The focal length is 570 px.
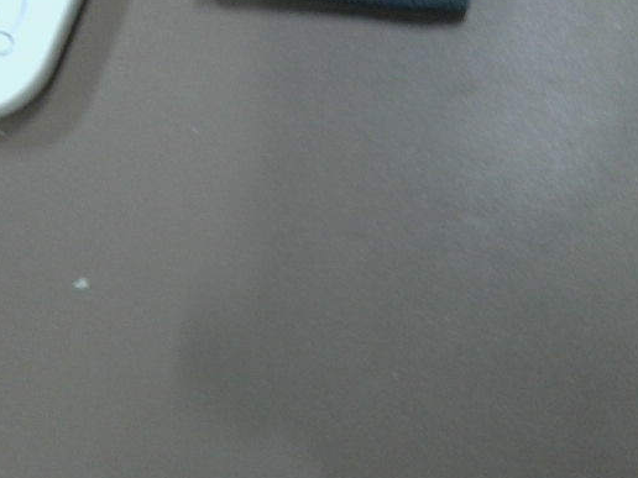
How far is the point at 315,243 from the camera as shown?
233 millimetres

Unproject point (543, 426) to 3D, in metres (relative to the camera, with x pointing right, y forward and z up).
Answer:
(0.081, 0.205, -0.068)

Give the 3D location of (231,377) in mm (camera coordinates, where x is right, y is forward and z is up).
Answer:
(-34, 224, -54)

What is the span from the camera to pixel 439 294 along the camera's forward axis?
221mm

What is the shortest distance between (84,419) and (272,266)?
3.78 inches

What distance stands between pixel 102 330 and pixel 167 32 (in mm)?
137

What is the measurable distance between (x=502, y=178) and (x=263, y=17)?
0.128 metres

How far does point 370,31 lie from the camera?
252 mm

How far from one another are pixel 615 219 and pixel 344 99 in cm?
11.9

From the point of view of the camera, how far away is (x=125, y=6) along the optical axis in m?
0.272

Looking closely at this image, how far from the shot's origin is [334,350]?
22.2 centimetres

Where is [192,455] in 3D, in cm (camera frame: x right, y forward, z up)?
(-4.9, 21.9, -8.3)

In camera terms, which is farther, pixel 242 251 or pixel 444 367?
pixel 242 251

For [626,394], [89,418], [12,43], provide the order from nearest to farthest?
[626,394] → [89,418] → [12,43]

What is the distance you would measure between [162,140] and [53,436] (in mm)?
130

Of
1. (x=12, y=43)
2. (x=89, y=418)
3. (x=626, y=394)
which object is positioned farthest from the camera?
(x=12, y=43)

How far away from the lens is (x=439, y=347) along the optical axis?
21.6 centimetres

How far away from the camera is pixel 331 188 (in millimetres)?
237

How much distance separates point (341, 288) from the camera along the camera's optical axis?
0.227 m

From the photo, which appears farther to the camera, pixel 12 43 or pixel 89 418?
pixel 12 43

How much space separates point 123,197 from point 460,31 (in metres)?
0.162

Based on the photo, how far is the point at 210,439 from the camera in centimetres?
22.0
